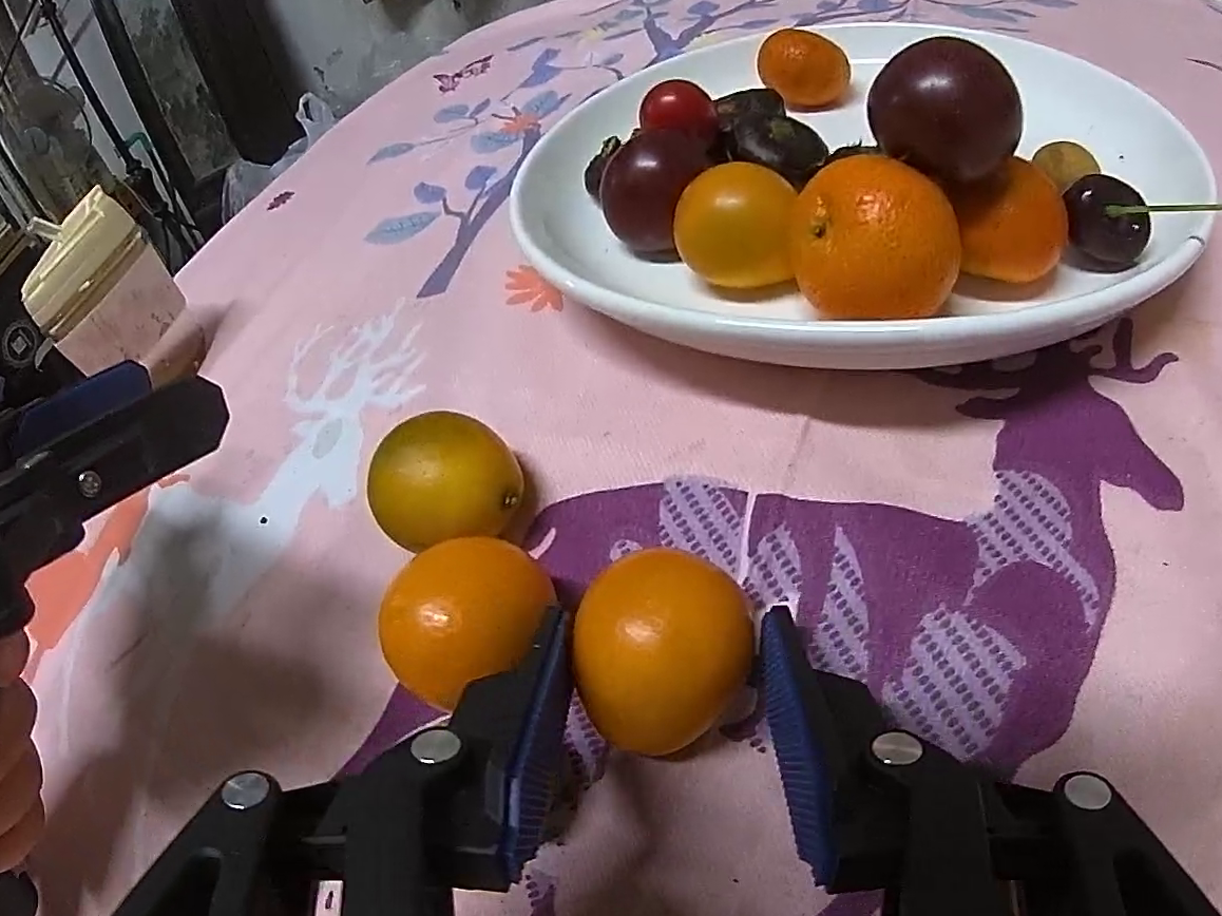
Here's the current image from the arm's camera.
Measured point to point, the pink tablecloth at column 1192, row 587 and the orange at column 662, row 649 are 4 inches apart.
The image puts the orange at a depth of 4 inches.
Looking at the pink tablecloth and the white plate, what sits nearer the lens is the pink tablecloth.
